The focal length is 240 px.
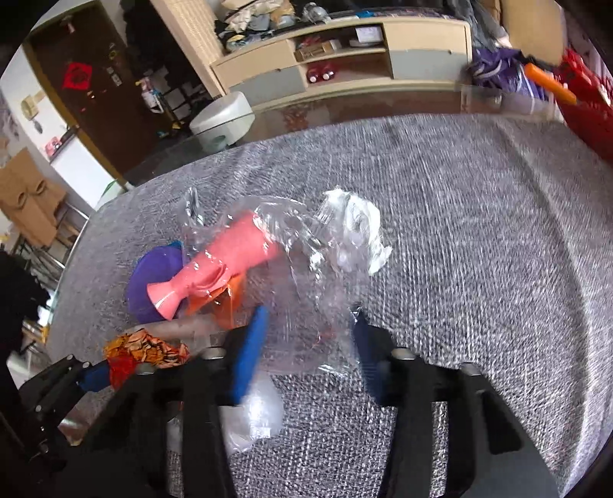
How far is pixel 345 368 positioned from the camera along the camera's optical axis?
0.116 m

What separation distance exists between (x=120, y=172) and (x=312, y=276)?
6.848 ft

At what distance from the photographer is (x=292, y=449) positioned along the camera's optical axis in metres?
0.097

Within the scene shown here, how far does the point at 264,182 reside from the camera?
0.724 ft

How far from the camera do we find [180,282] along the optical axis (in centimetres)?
13.1

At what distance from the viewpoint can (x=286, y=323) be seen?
14.1 centimetres

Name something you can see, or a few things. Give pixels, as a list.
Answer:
- clear plastic bag (307, 268)

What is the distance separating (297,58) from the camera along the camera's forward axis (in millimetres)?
975

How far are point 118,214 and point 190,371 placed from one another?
1.406 feet

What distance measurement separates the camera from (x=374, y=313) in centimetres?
12.8

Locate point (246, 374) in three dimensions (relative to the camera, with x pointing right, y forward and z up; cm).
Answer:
(-2.2, 7.6, -4.5)

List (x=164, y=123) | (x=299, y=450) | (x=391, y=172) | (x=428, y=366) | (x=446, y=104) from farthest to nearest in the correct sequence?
(x=164, y=123), (x=446, y=104), (x=391, y=172), (x=299, y=450), (x=428, y=366)

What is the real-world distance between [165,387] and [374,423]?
0.326 feet

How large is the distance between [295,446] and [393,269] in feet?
0.395

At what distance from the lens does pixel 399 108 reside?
241 mm

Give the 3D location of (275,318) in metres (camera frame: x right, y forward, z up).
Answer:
(-0.019, 0.144, -0.042)

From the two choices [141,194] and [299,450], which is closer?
[299,450]

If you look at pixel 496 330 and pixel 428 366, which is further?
pixel 496 330
